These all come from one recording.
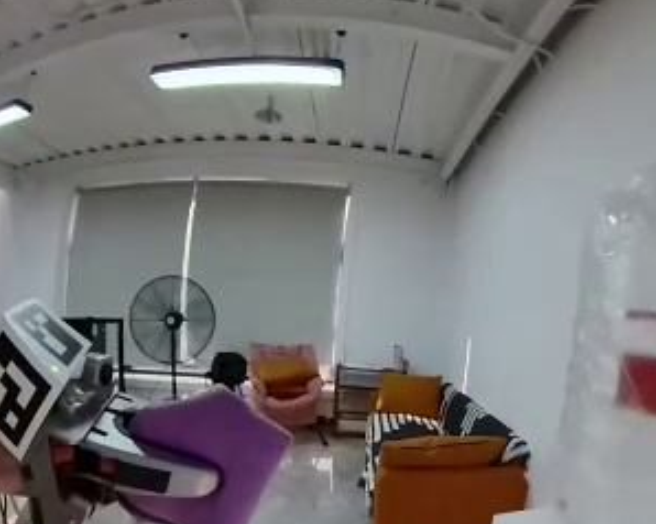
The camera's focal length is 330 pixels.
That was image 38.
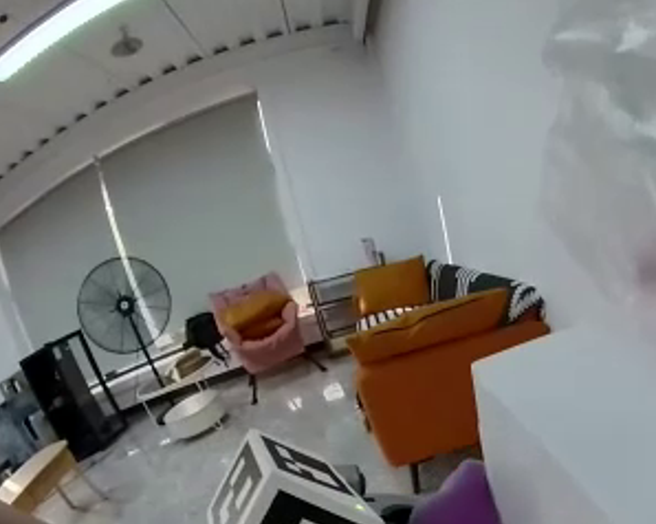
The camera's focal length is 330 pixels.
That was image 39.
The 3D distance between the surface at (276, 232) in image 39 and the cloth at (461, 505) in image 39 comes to 10.7 feet.
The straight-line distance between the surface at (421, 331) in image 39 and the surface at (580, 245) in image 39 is 1.7 feet.
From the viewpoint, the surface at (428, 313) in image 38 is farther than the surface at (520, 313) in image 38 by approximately 5.8 feet.
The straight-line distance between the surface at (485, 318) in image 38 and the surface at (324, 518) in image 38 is 5.2 feet.
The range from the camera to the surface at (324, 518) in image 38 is 5.1 feet.
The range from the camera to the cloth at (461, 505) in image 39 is 0.6 feet.
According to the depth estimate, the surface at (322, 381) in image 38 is 9.5 feet from the camera.
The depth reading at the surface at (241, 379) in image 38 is 11.5 feet.
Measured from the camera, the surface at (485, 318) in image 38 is 6.4 feet away.
